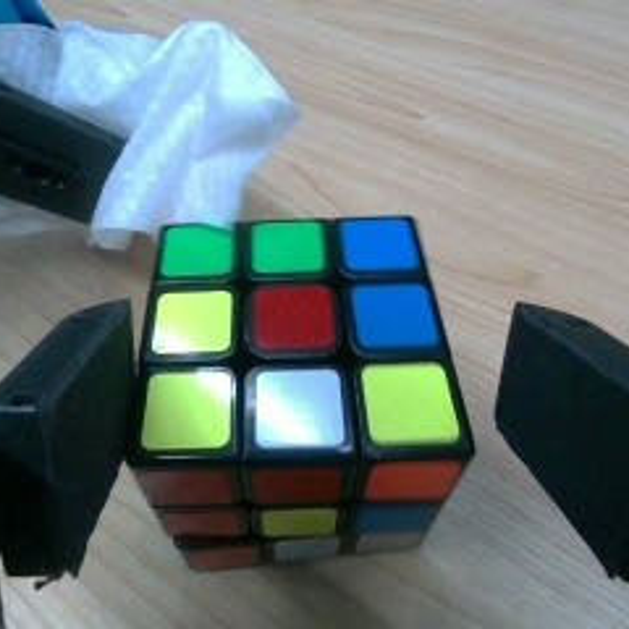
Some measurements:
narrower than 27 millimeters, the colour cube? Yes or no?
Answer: no
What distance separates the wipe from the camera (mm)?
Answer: about 128 millimeters
